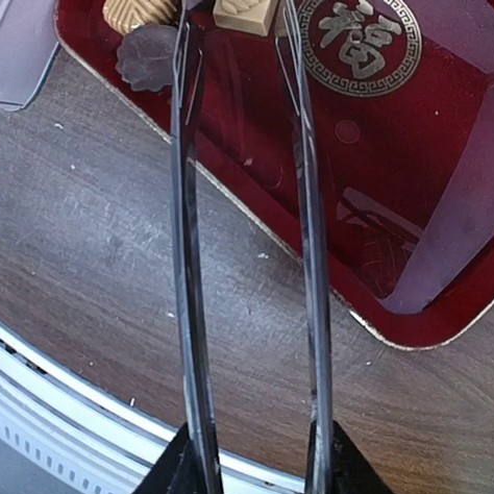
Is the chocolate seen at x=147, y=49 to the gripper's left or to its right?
left
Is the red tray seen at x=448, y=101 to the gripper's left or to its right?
right
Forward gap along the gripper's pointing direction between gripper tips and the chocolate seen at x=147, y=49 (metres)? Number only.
0.077
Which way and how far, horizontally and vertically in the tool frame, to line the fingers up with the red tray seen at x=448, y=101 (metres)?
0.081 right; 0.093 up
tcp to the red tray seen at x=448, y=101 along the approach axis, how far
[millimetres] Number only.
79
